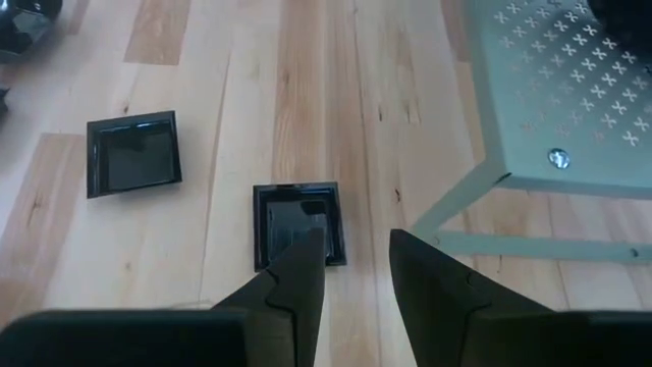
the square plate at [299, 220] lateral side relative to the gripper ... left
